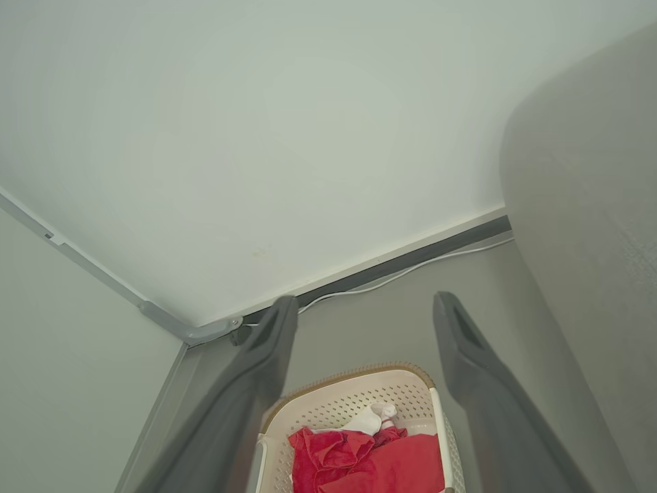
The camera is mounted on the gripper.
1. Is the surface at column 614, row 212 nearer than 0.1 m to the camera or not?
no
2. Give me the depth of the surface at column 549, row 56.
About 0.545 m.
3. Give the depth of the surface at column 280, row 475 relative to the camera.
0.497 m or so.
